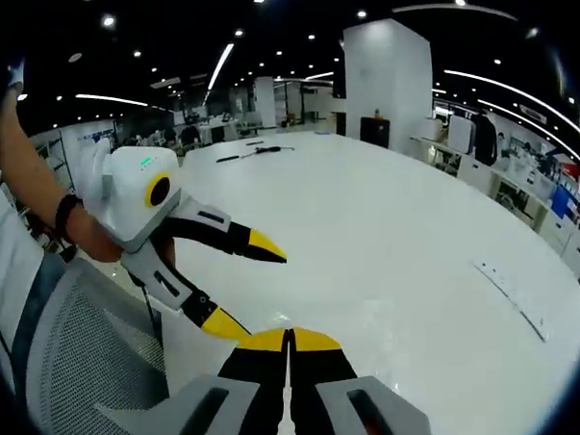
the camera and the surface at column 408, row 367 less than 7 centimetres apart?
No.
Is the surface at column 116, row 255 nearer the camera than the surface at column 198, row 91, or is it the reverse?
The surface at column 116, row 255.
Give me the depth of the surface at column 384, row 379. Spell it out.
Sixteen centimetres.
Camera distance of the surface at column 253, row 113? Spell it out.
Five hundred sixty centimetres.
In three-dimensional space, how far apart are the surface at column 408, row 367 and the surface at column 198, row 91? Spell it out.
Six hundred ninety-four centimetres.
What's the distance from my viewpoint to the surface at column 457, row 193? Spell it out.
Fifty-nine centimetres.
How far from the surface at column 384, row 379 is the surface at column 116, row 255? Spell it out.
Thirty-one centimetres.
